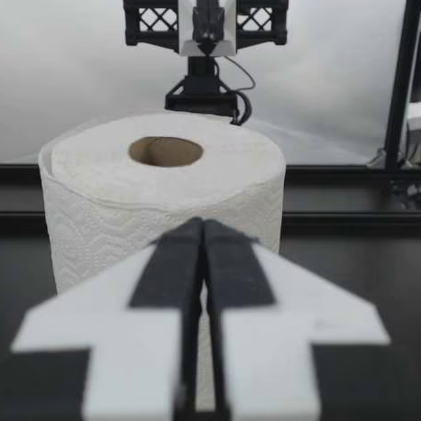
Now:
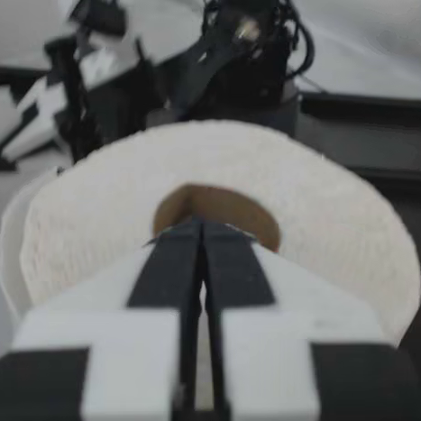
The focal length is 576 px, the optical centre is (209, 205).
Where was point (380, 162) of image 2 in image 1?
[318, 209]
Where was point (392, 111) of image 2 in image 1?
[326, 175]
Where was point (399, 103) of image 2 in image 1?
[331, 168]
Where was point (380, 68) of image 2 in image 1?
[315, 146]
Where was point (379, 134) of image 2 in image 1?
[316, 191]
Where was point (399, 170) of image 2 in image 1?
[333, 212]
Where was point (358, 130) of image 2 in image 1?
[299, 189]
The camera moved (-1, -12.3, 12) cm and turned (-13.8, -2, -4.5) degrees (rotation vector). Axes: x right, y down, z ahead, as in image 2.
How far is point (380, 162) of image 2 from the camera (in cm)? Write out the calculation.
Match in image 1: (318, 209)
Lens distortion: small
Corrected for the turn = (318, 209) rotated by (13.8, 2, 4.5) degrees = (347, 77)
Disparity in y = 77 - 162 = -85 px
Pixels from centre = 77 - 205 = -128 px
Depth = (focal length · move down - pixels from centre · move ahead) / disparity = (576 · (-12.3) - (-128) · 12) / (-85) = (-7084.8 - (-1536)) / (-85) = -5548.8 / (-85) = 65.3 cm
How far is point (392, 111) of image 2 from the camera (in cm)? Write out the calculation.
Match in image 1: (326, 175)
Lens distortion: small
Corrected for the turn = (326, 175) rotated by (13.8, 2, 4.5) degrees = (360, 41)
Disparity in y = 41 - 111 = -70 px
Pixels from centre = 41 - 205 = -164 px
Depth = (focal length · move down - pixels from centre · move ahead) / disparity = (576 · (-12.3) - (-164) · 12) / (-70) = (-7084.8 - (-1968)) / (-70) = -5116.8 / (-70) = 73.1 cm
